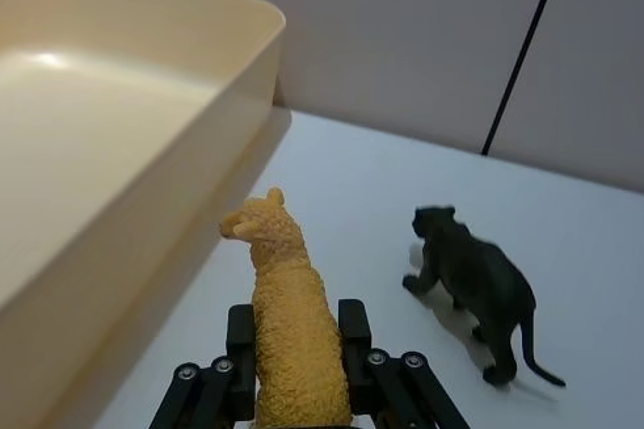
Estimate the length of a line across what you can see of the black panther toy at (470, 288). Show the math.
True size ~ 10.0 cm
Endpoints: (411, 221), (554, 384)
Apparent size = sqrt((554 - 411)**2 + (384 - 221)**2) = 217 px
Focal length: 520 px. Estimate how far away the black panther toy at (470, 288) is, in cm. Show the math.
Depth = focal length * true size / apparent size = 520 * 10.0 / 217 = 24.0 cm
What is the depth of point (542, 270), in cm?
29.7
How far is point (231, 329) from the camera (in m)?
0.161
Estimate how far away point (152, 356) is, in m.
0.231
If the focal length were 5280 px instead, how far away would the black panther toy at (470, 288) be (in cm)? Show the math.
Depth = focal length * true size / apparent size = 5280 * 10.0 / 217 = 243.3 cm
